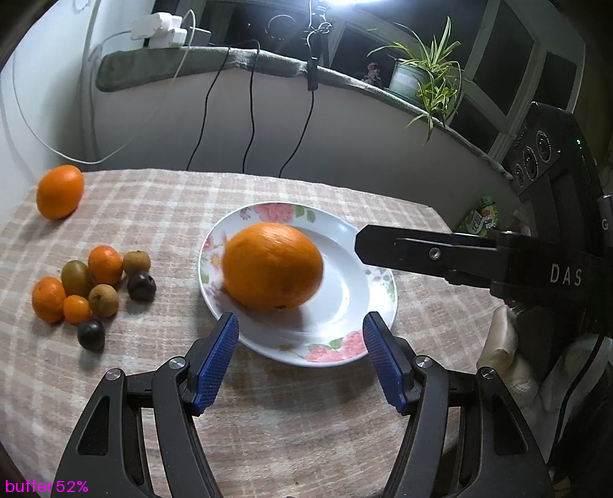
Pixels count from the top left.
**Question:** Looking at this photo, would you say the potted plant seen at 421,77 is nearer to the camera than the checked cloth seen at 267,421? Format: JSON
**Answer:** {"estimate": false}

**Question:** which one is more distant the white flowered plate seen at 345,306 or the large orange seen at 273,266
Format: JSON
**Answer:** {"estimate": "white flowered plate"}

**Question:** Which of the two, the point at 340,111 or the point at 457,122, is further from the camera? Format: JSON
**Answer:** {"estimate": "point at 457,122"}

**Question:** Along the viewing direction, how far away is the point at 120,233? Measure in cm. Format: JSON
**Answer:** {"estimate_cm": 20.0}

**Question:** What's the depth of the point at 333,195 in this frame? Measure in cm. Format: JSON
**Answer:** {"estimate_cm": 37.4}

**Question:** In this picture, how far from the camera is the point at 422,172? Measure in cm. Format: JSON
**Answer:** {"estimate_cm": 55.6}

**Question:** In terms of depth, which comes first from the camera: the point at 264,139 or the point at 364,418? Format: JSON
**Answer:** {"estimate": "point at 364,418"}

